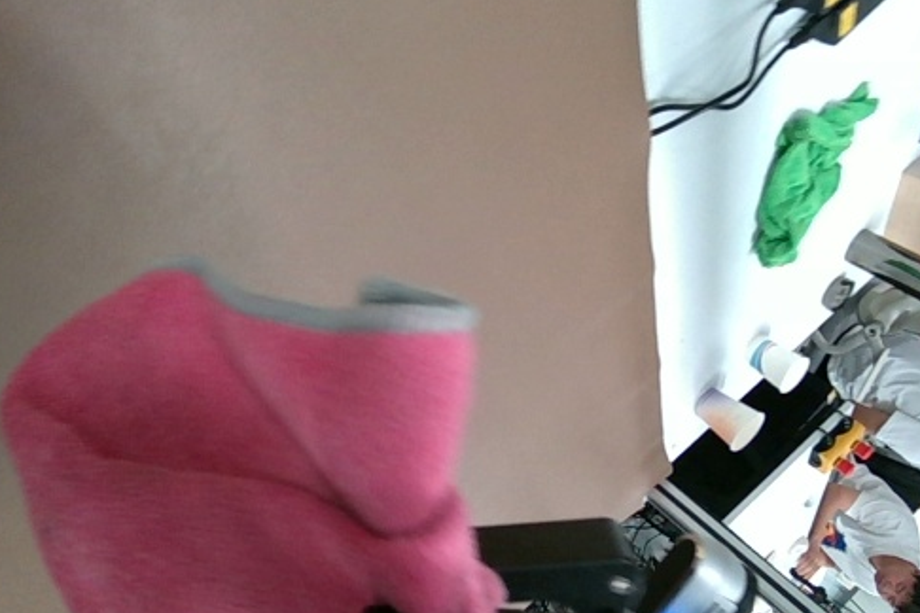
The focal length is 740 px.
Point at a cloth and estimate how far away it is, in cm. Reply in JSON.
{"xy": [235, 458], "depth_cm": 15.5}
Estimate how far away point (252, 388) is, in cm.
14.9
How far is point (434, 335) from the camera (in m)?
0.137
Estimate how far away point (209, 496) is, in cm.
15.6
